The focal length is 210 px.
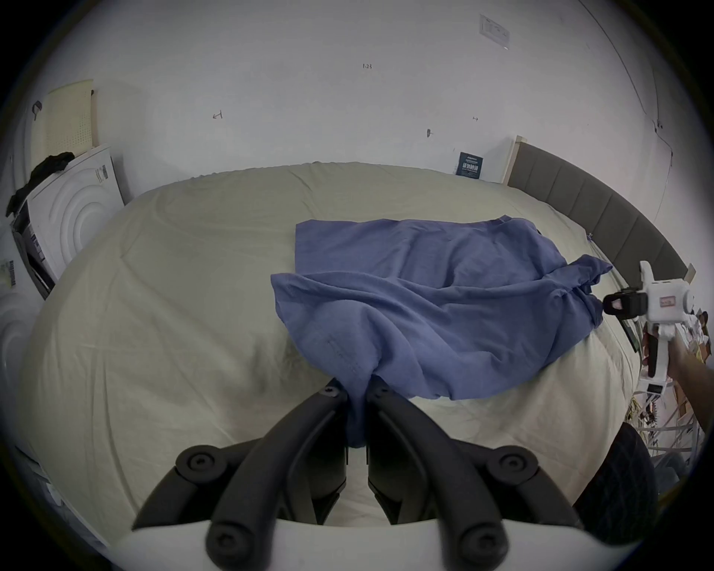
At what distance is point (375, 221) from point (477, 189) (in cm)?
64.7

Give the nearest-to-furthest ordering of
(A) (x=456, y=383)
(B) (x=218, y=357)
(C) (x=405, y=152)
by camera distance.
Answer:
(A) (x=456, y=383) → (B) (x=218, y=357) → (C) (x=405, y=152)

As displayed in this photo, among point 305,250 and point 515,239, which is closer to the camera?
point 305,250

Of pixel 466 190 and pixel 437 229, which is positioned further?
pixel 466 190

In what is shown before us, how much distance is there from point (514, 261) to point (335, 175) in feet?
1.833

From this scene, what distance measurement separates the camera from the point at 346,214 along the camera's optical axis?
397 millimetres

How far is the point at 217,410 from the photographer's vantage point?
13.7cm

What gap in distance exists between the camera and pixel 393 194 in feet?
1.682

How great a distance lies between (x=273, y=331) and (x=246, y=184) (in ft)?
1.793

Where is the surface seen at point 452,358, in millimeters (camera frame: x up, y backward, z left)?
(-58, -153, -76)

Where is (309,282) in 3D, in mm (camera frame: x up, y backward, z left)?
(3, -164, 38)

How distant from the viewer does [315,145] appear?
2.576 ft

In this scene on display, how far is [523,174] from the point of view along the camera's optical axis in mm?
837

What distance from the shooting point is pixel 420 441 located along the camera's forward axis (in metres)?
0.054

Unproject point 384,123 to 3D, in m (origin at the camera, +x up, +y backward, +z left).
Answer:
(0.741, -0.771, -0.125)

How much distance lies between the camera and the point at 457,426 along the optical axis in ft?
0.478

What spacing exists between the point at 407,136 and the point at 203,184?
89.9 cm

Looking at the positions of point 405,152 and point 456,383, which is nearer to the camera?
point 456,383

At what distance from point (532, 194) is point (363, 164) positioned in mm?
914

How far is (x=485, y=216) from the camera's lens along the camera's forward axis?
493 millimetres

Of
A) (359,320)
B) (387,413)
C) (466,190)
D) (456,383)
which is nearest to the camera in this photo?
(387,413)

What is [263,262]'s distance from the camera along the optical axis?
0.274m

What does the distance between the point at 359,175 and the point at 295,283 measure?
60.0 cm
